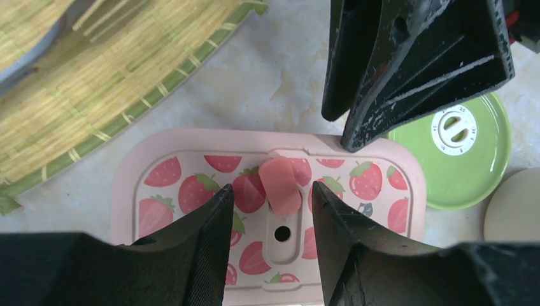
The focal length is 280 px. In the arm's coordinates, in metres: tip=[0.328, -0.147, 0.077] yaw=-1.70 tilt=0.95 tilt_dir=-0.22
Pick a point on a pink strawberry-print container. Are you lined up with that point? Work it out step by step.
Pink strawberry-print container: pixel (184, 162)
Spot straight below the gripper: (274, 188)
Gap right in the picture ≈ -0.048 m
Gap up in the picture ≈ 0.014 m
Picture right, in the arm's axes = (cos(yaw), sin(yaw)) = (cos(-1.70), sin(-1.70)) = (-0.129, -0.992)
Picture up, in the arm's axes = (-sin(yaw), cos(yaw)) = (0.992, -0.129)
Move = gap right × picture right + gap up × picture up = -0.048 × (-0.129, -0.992) + 0.014 × (0.992, -0.129) = (0.020, 0.046) m
New position = tip + move = (0.328, -0.147) + (0.020, 0.046) = (0.348, -0.101) m
Distance to move = √(0.020² + 0.046²) = 0.050 m
Lined up (within 0.02 m)? 0.050 ≥ 0.02, so no
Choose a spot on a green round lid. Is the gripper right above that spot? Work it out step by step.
Green round lid: pixel (456, 140)
Spot straight below the gripper: (274, 188)
Gap right in the picture ≈ 0.162 m
Gap up in the picture ≈ 0.035 m
Picture right, in the arm's axes = (cos(yaw), sin(yaw)) = (cos(-1.70), sin(-1.70)) = (-0.129, -0.992)
Picture up, in the arm's axes = (-sin(yaw), cos(yaw)) = (0.992, -0.129)
Move = gap right × picture right + gap up × picture up = 0.162 × (-0.129, -0.992) + 0.035 × (0.992, -0.129) = (0.014, -0.165) m
New position = tip + move = (0.328, -0.147) + (0.014, -0.165) = (0.342, -0.312) m
Distance to move = √(0.014² + (-0.165)²) = 0.166 m
Lined up (within 0.02 m)? 0.166 ≥ 0.02, so no
